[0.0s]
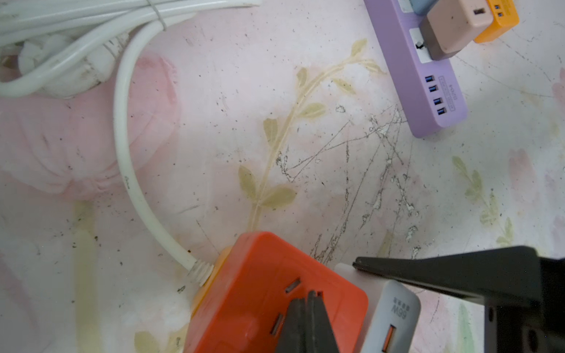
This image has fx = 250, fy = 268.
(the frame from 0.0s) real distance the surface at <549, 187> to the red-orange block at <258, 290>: 41 cm.
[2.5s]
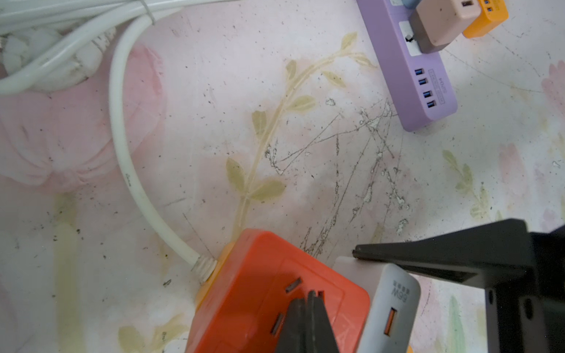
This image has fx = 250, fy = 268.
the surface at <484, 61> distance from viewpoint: 30 cm.
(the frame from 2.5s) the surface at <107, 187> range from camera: 17 cm.
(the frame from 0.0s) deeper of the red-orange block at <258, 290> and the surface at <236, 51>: The surface at <236, 51>.
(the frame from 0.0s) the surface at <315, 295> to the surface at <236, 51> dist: 18 cm.
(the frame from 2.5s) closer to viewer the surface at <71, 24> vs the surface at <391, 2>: The surface at <71, 24>.
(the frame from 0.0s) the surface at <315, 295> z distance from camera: 9 cm.
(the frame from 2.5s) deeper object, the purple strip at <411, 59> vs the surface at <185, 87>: The purple strip at <411, 59>.
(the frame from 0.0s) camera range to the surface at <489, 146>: 27 cm.
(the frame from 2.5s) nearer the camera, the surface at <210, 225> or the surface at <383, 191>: The surface at <210, 225>.
